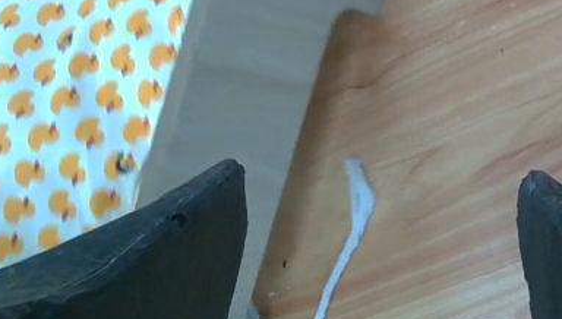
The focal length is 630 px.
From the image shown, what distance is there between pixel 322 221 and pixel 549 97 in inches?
7.15

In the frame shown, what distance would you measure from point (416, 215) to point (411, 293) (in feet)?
0.163

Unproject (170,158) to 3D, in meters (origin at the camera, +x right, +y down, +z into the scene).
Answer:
(-0.051, -0.001, 0.322)

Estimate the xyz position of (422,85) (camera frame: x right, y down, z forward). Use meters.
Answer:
(0.093, -0.048, 0.402)

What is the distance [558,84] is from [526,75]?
0.021 meters

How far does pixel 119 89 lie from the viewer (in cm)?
35.0

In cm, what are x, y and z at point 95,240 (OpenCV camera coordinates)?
(-2.7, 1.2, 10.5)

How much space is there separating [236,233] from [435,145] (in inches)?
10.71

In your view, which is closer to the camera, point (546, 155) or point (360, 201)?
point (546, 155)

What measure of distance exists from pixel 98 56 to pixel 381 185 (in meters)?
0.190

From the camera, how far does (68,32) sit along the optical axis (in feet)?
1.210

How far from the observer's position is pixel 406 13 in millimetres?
409

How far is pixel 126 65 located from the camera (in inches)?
13.78

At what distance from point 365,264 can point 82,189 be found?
0.184m

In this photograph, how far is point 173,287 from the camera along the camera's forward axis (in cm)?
11.1

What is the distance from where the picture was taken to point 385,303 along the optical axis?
1.371ft

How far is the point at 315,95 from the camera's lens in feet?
1.498

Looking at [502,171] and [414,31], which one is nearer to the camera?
[502,171]

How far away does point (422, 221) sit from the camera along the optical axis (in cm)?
40.1

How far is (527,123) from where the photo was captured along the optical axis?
356mm
